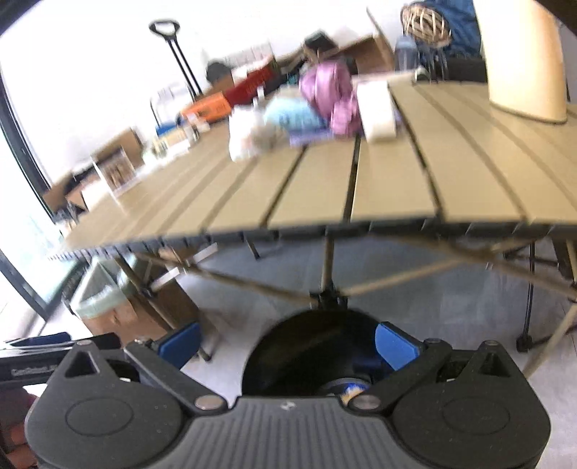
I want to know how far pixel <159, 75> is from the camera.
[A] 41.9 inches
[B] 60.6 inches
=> A
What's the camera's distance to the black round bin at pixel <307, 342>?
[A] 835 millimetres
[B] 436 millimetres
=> B
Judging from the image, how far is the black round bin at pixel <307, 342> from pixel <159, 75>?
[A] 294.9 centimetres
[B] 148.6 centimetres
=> B
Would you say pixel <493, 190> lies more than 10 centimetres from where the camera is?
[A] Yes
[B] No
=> A
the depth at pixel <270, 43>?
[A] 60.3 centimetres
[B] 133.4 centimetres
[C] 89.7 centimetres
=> C
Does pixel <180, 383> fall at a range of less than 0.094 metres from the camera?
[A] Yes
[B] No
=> A
